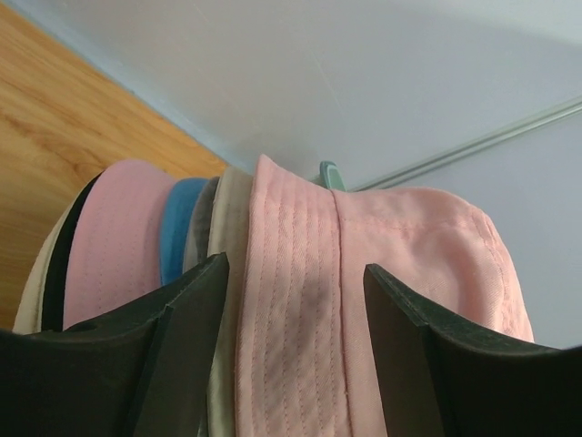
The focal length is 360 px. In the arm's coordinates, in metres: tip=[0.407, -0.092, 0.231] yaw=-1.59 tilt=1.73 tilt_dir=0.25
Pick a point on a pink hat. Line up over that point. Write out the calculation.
Pink hat: at (114, 259)
Where the gripper would land: (277, 273)
Error right in the picture ~ -0.036 m
Error up in the picture ~ 0.006 m
Picture right, in the arm's axes = (cos(yaw), sin(yaw)) = (cos(-1.59), sin(-1.59)) = (-0.019, -1.000)
Picture up, in the arm's axes = (-sin(yaw), cos(yaw)) = (1.000, -0.019)
Move = error right * picture right + error up * picture up = -0.036 * (-0.019, -1.000) + 0.006 * (1.000, -0.019) = (0.007, 0.036) m
New position = tip + move = (0.407, -0.092) + (0.007, 0.036) = (0.414, -0.056) m
Distance to move = sqrt(0.007**2 + 0.036**2) = 0.037 m
Lined up to begin with (within 0.02 m)? 0.037 >= 0.02, so no
